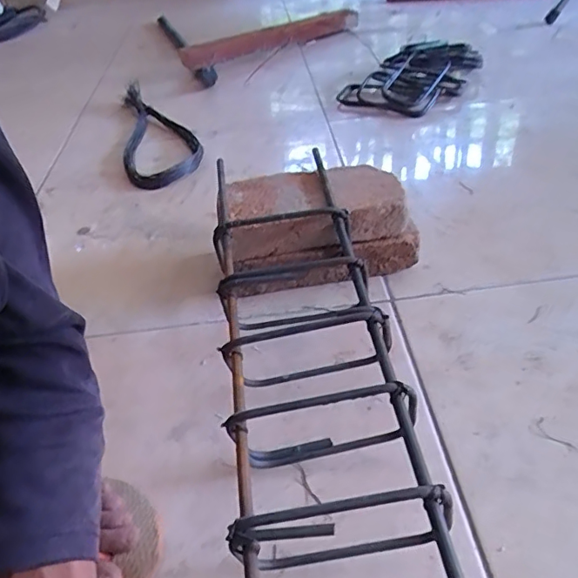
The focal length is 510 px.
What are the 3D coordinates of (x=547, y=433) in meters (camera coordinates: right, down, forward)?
(0.224, 0.125, 0.442)

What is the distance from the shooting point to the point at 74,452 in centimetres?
29.6

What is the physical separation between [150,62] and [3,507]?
117.8 cm

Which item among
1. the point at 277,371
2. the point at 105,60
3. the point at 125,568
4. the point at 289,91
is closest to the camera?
the point at 125,568

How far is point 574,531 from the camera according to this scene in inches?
14.86

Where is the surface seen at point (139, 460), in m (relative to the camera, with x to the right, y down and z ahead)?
(-0.131, 0.151, 0.449)

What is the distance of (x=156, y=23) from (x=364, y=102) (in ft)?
2.463

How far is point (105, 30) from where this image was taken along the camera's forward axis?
1432mm

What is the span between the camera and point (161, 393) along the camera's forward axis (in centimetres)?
51.2

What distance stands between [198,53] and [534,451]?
3.360 ft

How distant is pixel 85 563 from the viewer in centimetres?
27.2

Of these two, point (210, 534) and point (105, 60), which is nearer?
point (210, 534)

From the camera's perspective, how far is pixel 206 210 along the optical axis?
740mm

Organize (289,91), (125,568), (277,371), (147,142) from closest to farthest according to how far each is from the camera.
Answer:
(125,568)
(277,371)
(147,142)
(289,91)

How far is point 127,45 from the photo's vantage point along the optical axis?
1.373 m

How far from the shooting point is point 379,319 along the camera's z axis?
42.2 centimetres

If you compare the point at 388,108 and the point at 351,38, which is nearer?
the point at 388,108

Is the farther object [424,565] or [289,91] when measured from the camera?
[289,91]

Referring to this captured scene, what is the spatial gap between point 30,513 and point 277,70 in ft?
3.434

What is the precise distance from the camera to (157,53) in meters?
1.251

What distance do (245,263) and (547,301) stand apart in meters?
0.335

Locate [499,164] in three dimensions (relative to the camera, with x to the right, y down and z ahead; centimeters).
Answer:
(47.8, -28.2, 116.5)

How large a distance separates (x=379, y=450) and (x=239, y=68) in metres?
0.900
